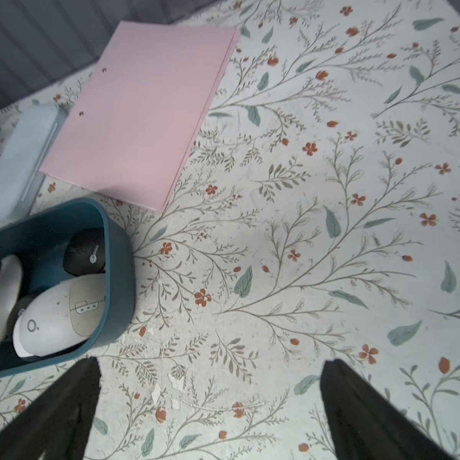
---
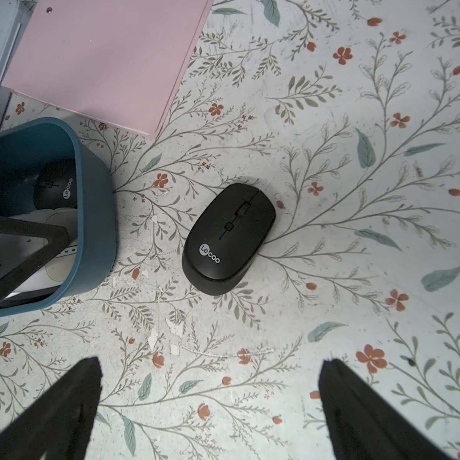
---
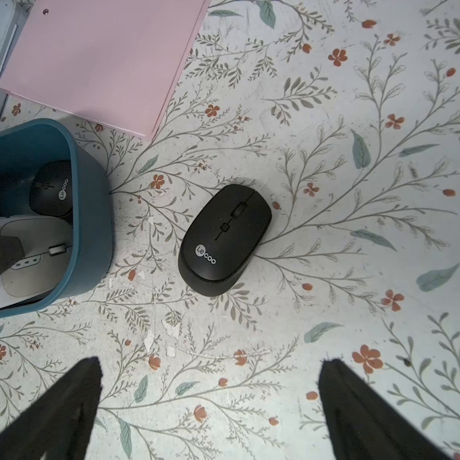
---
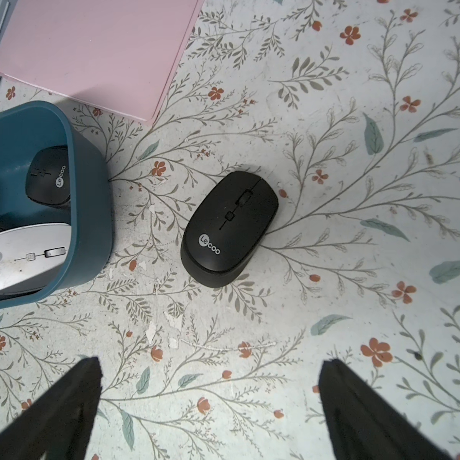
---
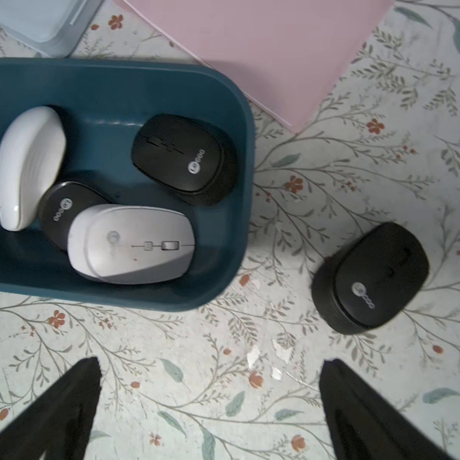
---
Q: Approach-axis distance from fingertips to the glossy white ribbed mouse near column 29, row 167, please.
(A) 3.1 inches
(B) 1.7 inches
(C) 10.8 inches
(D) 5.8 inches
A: D
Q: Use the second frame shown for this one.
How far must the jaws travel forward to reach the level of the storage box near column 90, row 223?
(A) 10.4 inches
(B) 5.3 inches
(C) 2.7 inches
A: B
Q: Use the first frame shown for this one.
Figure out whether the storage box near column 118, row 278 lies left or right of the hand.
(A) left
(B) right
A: A
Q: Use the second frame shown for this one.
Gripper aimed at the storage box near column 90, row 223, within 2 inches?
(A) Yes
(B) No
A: B
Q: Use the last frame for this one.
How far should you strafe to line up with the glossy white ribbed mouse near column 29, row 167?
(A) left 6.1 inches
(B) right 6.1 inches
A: A
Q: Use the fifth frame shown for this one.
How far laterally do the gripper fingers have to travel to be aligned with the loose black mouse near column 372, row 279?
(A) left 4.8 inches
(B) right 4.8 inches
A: B
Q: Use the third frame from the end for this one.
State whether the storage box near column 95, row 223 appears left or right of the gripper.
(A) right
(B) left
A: B
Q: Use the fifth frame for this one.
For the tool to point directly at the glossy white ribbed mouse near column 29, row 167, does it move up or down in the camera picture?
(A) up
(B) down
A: A
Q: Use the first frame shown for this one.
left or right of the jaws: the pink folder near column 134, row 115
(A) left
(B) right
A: A
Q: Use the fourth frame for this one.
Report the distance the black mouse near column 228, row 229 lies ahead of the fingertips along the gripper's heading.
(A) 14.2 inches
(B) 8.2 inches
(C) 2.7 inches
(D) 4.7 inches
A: D
